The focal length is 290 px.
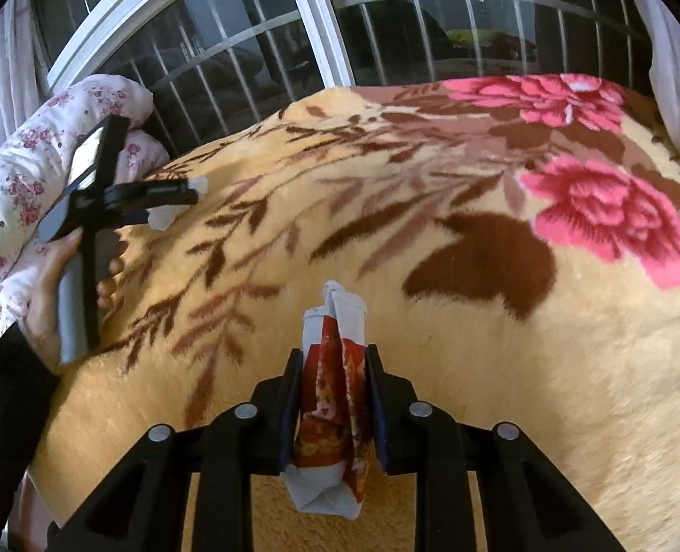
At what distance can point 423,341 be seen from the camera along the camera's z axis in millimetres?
143

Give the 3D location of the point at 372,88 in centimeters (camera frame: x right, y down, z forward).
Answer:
(5.8, -33.2, 43.1)

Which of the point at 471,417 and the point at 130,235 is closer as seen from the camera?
the point at 471,417

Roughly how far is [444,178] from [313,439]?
22.4 centimetres

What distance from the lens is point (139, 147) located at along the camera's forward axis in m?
0.48

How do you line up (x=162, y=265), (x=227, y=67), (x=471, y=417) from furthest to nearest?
(x=227, y=67) → (x=162, y=265) → (x=471, y=417)

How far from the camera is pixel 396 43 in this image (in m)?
0.45

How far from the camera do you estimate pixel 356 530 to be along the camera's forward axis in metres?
0.08

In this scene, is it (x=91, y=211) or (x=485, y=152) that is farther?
(x=485, y=152)

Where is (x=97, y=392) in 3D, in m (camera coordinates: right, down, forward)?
(-0.183, 0.086, 0.147)

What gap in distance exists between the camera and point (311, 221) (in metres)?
0.23

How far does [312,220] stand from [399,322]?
0.12m

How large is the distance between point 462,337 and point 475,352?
0.036ft

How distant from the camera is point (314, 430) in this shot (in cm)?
8.5

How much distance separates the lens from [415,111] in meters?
0.35

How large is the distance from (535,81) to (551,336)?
0.49 m

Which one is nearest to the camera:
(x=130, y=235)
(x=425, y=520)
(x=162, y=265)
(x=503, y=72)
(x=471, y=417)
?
(x=425, y=520)

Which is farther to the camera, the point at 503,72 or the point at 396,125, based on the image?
the point at 503,72

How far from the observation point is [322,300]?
0.18 metres

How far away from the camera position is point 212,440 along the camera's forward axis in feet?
0.20

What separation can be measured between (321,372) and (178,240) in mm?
245

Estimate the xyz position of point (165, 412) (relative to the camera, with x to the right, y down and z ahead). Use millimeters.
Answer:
(-100, 77, 130)

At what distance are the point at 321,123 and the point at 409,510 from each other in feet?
1.48
